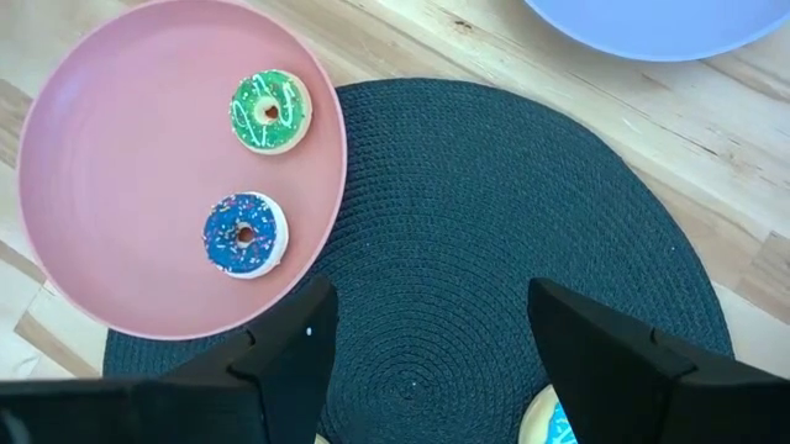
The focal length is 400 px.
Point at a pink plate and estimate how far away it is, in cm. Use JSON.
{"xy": [100, 173], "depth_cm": 25.2}
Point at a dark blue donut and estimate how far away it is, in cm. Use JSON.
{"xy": [245, 232], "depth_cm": 23.3}
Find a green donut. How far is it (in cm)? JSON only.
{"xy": [270, 111], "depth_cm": 23.1}
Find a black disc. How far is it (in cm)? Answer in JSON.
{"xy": [495, 271], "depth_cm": 24.1}
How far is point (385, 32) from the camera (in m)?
0.26
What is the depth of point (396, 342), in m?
0.24
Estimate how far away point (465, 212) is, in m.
0.24
